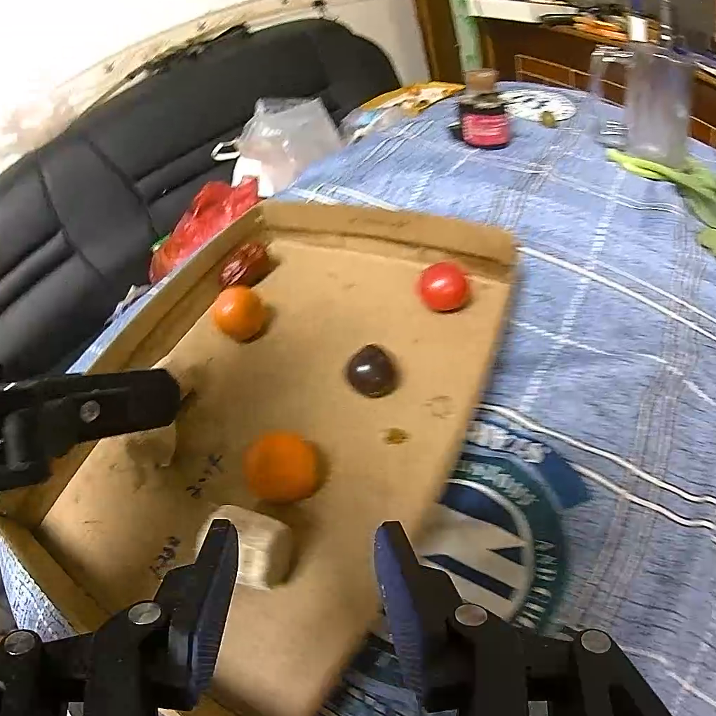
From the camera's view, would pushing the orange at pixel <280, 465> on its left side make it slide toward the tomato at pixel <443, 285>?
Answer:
yes
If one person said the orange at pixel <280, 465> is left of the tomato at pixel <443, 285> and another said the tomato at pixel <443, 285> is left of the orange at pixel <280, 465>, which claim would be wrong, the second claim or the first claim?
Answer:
the second claim
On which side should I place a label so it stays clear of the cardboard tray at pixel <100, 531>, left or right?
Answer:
right
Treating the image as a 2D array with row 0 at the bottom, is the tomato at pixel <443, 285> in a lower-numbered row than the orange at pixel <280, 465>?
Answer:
no
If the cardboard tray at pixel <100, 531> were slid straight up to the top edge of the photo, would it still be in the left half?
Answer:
yes
